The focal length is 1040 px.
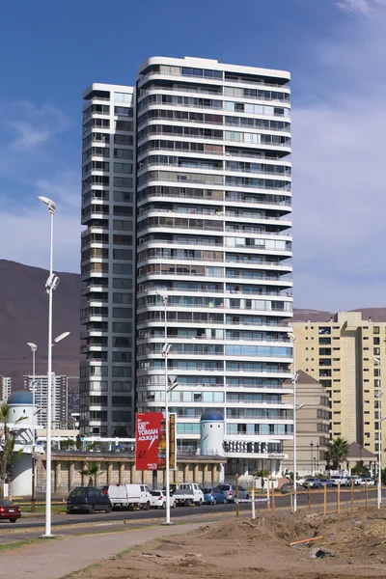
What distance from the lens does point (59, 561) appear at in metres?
34.0

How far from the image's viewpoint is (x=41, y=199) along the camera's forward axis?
49844 millimetres

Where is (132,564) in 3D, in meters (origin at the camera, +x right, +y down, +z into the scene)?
(-2.00, 9.12, 34.44)

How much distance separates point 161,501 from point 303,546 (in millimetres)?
33447

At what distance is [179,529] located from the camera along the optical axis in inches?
2094

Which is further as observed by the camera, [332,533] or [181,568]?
[332,533]

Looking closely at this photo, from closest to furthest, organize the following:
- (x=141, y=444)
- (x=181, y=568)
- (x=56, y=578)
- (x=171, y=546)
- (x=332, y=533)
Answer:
(x=56, y=578) → (x=181, y=568) → (x=171, y=546) → (x=332, y=533) → (x=141, y=444)

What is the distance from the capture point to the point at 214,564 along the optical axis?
36.5m

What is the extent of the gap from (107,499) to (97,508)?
914mm

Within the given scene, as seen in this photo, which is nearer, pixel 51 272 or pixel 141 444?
pixel 51 272

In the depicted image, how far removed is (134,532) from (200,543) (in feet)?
20.8

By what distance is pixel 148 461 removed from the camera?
64.5m

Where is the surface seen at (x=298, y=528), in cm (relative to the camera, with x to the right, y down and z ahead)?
(542, 1225, 5316)

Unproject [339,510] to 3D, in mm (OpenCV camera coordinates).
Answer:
(9620, 14573, 68188)

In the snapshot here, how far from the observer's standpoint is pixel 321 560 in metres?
41.5

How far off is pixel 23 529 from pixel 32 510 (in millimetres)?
22098

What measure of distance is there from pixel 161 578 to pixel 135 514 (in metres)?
40.5

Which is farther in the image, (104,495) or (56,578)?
(104,495)

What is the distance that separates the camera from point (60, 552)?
1462 inches

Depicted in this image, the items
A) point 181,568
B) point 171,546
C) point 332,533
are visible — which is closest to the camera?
point 181,568

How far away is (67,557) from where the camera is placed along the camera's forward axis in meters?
35.4

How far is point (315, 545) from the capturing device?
1869 inches

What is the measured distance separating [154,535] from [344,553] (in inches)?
351
